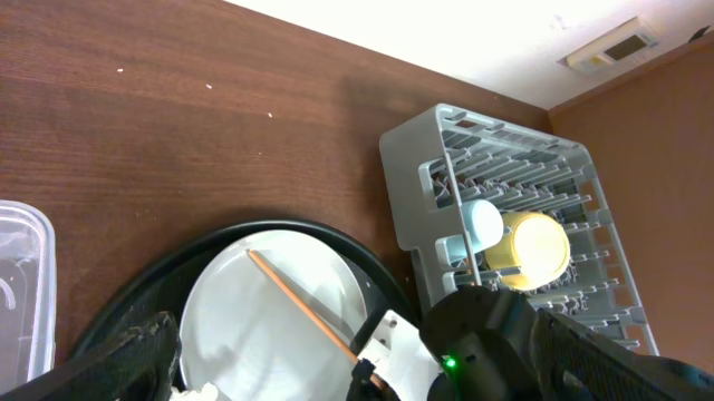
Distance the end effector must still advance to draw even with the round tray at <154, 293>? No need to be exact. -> Roughly 161 mm ahead of the tips.
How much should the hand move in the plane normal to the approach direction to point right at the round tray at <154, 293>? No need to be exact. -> Move 167 mm left and 126 mm down.
